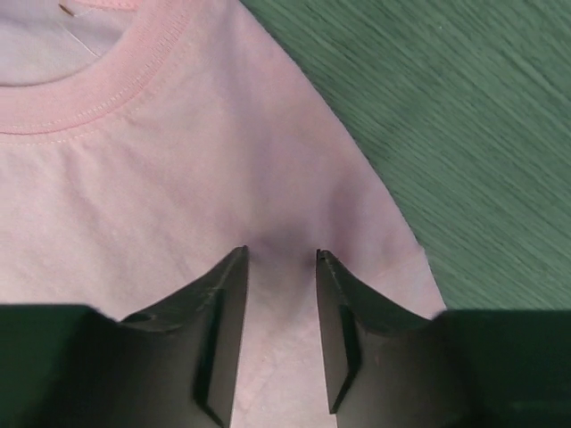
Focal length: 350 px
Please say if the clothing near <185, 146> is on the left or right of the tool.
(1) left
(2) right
1
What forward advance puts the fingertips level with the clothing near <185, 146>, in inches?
1 inch
